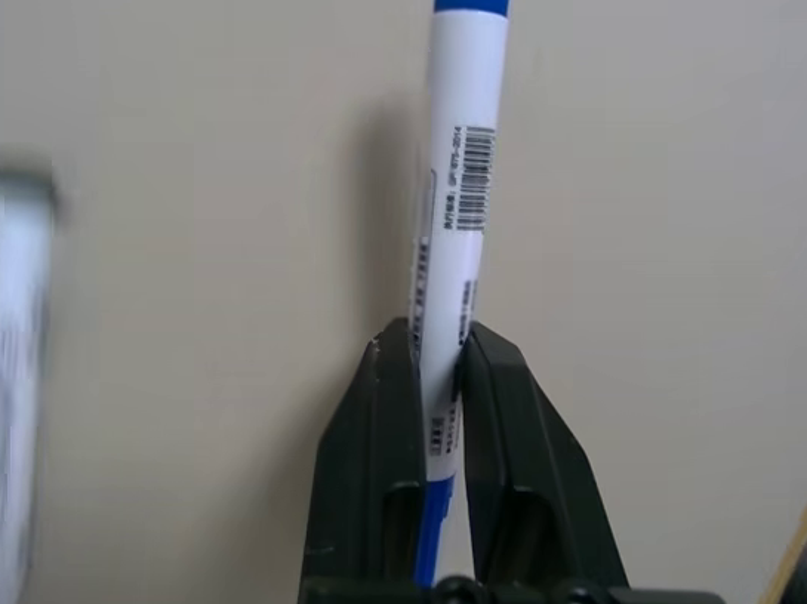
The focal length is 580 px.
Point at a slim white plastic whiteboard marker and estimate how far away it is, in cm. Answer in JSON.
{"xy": [470, 11], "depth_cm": 9.5}
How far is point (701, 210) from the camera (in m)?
0.142
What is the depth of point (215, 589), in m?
0.143
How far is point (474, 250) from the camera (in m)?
0.110
